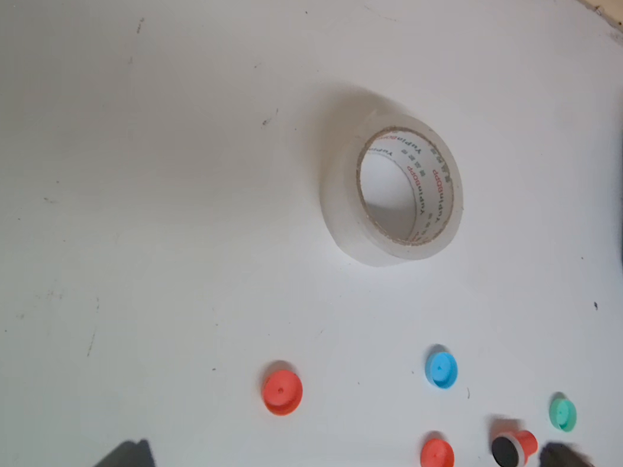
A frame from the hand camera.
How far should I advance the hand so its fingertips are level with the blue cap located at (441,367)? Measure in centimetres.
17.5
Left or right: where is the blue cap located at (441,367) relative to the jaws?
right
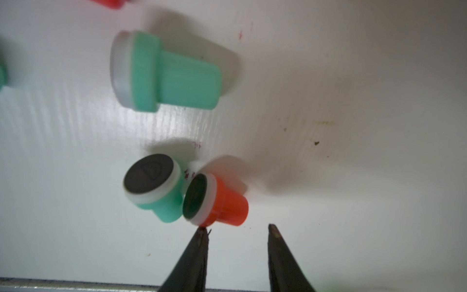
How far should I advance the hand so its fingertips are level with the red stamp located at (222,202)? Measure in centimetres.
0.5
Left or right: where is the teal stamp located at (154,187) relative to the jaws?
left
